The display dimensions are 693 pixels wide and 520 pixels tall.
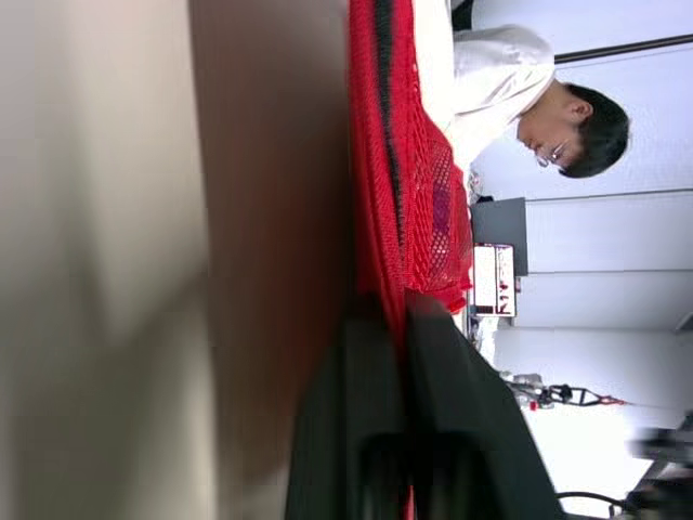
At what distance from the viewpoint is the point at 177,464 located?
0.250ft

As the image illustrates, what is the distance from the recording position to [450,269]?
0.170m

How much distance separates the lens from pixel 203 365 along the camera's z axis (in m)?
0.081

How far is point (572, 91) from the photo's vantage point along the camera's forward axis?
1.008m

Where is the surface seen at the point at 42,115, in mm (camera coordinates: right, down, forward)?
(-45, -21, 61)

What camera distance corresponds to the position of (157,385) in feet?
0.245

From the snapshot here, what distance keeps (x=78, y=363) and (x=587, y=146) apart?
1.151m

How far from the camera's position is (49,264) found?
6.2 cm

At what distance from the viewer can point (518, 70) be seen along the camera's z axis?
0.920m

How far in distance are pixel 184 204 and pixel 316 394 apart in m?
0.045

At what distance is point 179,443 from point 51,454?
0.020 m

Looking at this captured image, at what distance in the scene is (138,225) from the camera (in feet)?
0.245

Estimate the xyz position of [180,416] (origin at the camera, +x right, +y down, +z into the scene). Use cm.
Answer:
(-3.1, 2.8, 7.7)

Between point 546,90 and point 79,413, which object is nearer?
point 79,413

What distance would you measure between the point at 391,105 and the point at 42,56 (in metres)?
0.057

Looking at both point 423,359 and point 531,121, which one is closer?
point 423,359

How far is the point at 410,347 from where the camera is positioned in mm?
68

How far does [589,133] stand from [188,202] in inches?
44.50

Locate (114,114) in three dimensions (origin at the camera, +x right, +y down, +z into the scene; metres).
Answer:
(-0.040, -0.025, 0.072)
